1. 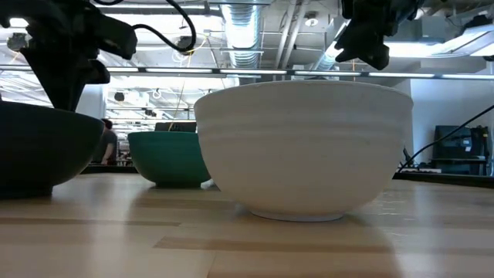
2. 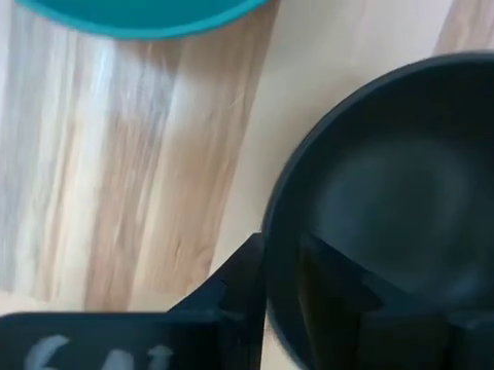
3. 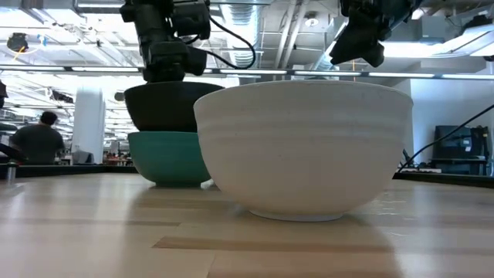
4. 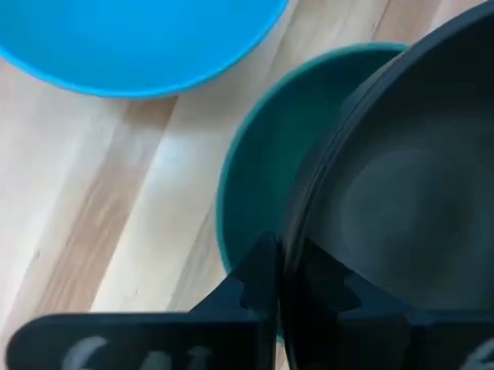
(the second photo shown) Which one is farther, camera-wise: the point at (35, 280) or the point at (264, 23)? The point at (35, 280)
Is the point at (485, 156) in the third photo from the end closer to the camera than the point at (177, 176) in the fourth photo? Yes
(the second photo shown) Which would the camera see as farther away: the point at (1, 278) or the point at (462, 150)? The point at (1, 278)
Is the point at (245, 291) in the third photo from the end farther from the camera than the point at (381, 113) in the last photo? No
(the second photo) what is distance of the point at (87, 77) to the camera 18.0 centimeters
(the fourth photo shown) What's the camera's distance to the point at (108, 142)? 20.6 centimeters
